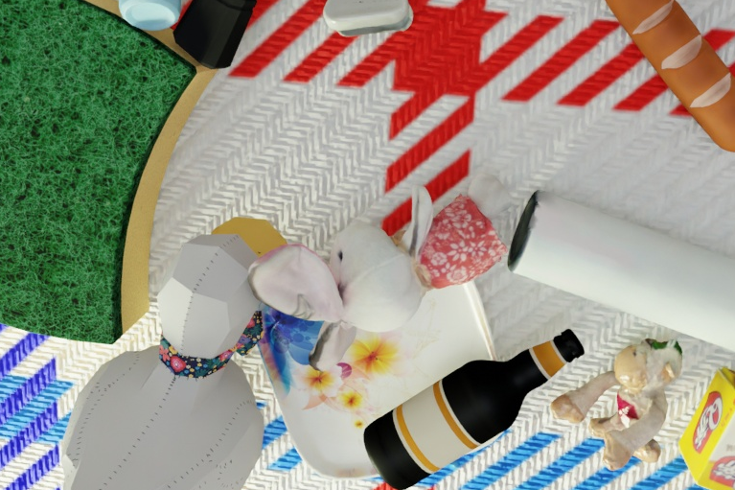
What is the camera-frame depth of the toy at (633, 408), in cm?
67.9
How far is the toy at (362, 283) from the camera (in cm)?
63.3
